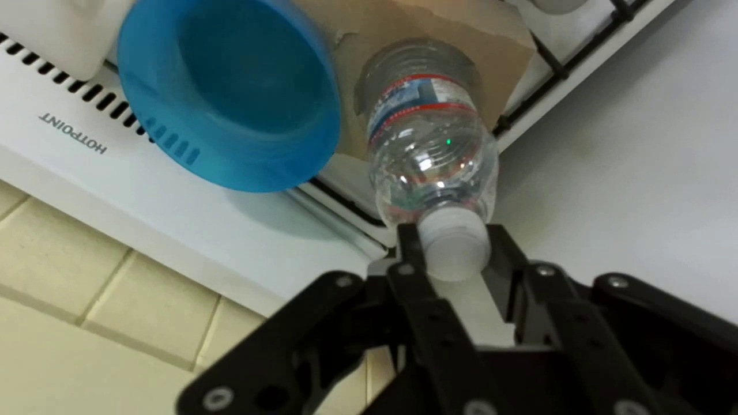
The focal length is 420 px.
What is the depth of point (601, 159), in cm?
38.5
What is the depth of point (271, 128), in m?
0.29
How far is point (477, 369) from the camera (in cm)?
7.8
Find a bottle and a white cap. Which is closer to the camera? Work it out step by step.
Bottle: pixel (434, 166), depth ≈ 17.8 cm
White cap: pixel (452, 229), depth ≈ 15.2 cm
Depths: 15.2 < 17.8
Closer to the camera: white cap
